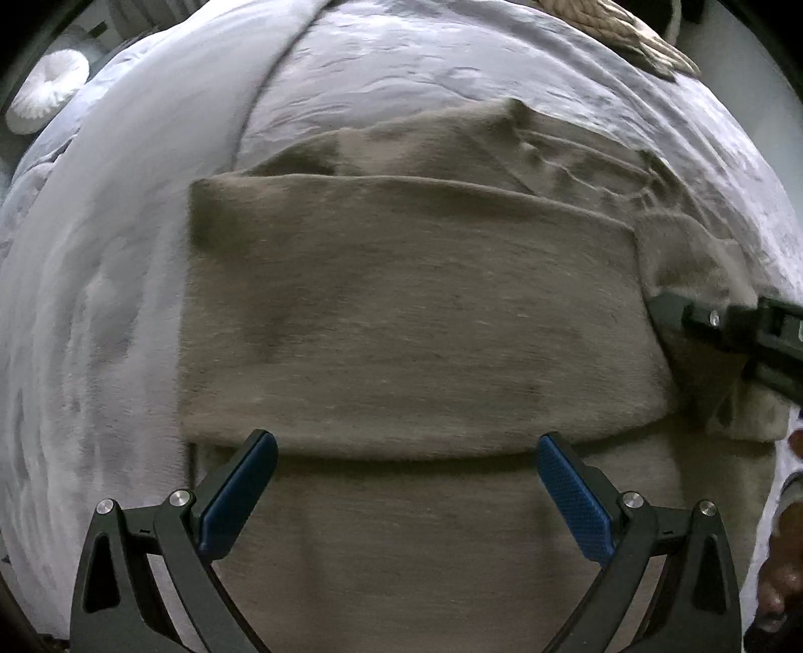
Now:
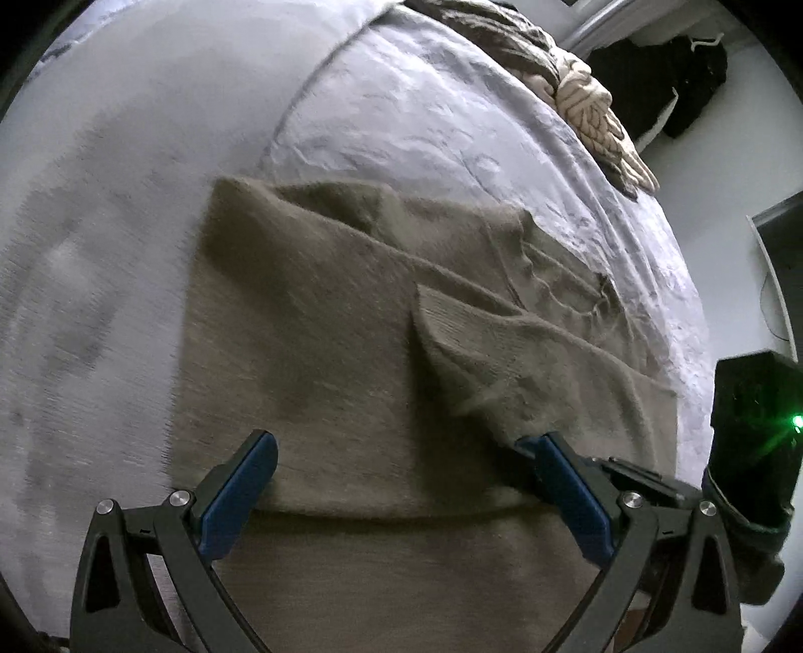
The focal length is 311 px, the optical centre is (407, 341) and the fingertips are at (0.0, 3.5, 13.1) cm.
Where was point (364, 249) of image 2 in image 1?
[317, 187]
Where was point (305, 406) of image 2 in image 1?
[279, 345]
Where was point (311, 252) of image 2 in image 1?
[264, 208]
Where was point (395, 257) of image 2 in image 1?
[351, 183]
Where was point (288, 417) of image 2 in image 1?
[266, 359]
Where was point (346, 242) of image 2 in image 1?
[298, 187]
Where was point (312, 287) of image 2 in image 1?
[271, 235]
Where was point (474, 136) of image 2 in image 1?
[445, 56]
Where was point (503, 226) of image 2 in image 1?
[484, 119]
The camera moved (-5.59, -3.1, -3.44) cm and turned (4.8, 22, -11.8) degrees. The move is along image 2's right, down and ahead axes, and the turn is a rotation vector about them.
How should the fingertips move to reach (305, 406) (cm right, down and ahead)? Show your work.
In image 1: (279, 345)
Lens distortion: small
Without the rotation = (279, 345) rotated by (-4.8, -22, 11.8) degrees = (103, 327)
Parallax in x = 103 - 305 = -202 px
Pixels from centre = 103 - 407 = -304 px
Depth = (focal length * move right - pixels from centre * move ahead) / parallax = (311 * (-5.59) - (-304) * (-3.44)) / (-202) = (-1738.49 - 1045.76) / (-202) = -2784.25 / (-202) = 13.8 cm
Right of the camera: about -4.8 cm
Down from the camera: about 3.0 cm
Offset = (right, down, depth) - fingertips = (-4.8, 3.0, 13.8) - (0.0, 3.5, 13.1) = (-4.8, -0.5, 0.7) cm
Between the fingers? maybe
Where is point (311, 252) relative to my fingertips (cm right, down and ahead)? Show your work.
In image 1: (264, 208)
Lens distortion: too large to triangulate
Depth by eye: about 13.5 cm
Right of the camera: about -4.5 cm
Down from the camera: about -4.1 cm
Offset = (right, down, depth) - fingertips = (-4.5, -4.1, 13.5) - (0.0, 3.5, 13.1) = (-4.5, -7.6, 0.4) cm
Between the fingers? no
